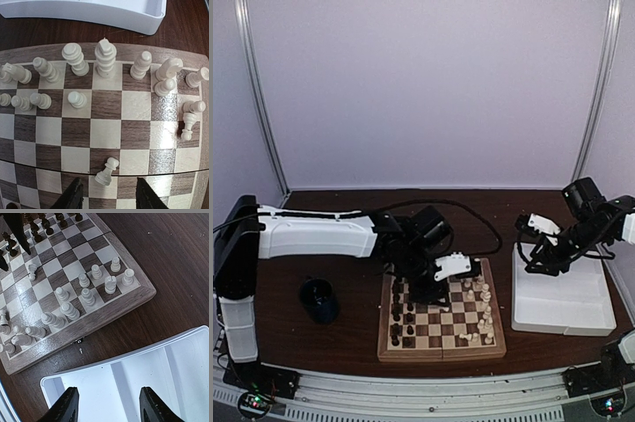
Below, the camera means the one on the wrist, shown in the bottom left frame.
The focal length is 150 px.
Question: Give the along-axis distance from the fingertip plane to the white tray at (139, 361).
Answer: Something like 11.3 cm.

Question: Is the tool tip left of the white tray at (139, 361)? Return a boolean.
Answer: true

